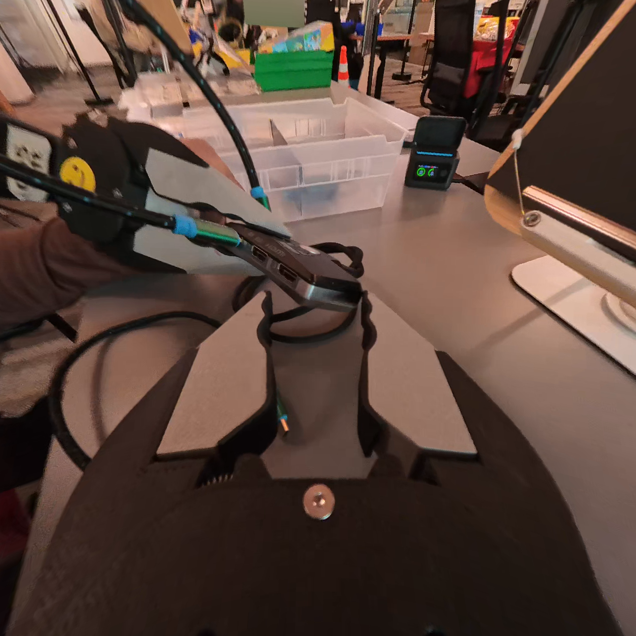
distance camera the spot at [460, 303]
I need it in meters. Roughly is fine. 0.29 m
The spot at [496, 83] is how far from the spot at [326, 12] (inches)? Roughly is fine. 66 in
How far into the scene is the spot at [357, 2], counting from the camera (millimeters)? 3469 mm
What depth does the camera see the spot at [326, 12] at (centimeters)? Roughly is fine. 212 cm
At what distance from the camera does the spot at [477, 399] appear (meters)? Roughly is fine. 0.08 m
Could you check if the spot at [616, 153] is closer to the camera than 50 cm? yes
